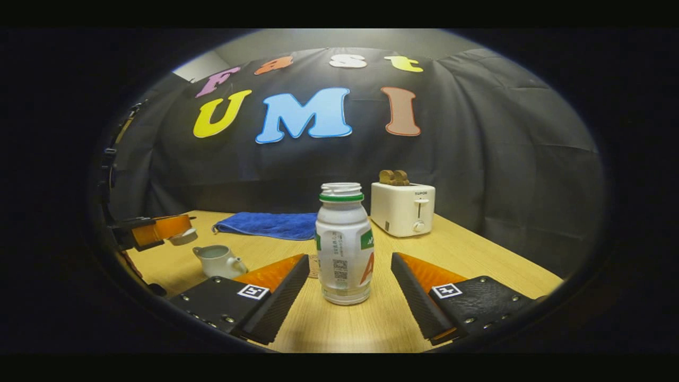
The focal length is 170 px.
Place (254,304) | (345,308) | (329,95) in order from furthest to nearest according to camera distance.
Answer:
1. (329,95)
2. (345,308)
3. (254,304)

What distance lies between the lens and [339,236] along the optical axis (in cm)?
15.0

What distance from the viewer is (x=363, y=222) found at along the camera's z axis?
154 millimetres

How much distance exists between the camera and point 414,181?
1.979ft

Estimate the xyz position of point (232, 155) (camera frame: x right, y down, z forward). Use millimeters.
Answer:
(-439, -255, 623)

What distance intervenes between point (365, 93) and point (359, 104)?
2.53 inches

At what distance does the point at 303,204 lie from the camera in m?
0.648

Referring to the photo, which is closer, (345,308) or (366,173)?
(345,308)

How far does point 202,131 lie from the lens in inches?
23.43

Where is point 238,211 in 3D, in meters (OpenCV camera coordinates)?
(-0.422, 0.018, 0.684)

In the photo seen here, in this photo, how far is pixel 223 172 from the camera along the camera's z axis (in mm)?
643

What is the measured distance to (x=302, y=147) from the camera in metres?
0.592

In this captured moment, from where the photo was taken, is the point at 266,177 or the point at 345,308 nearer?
the point at 345,308

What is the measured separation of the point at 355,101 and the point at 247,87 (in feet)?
1.725

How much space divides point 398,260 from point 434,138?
2.127 feet

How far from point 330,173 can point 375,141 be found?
21.0 centimetres

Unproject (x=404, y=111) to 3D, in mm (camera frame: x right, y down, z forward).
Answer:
(265, -419, 537)

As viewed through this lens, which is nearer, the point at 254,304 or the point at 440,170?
the point at 254,304

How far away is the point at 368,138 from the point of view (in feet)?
1.873

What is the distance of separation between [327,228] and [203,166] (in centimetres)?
83.0

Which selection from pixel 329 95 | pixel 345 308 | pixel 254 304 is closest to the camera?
pixel 254 304

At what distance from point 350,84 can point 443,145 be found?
18.06 inches

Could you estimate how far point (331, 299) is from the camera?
0.183m
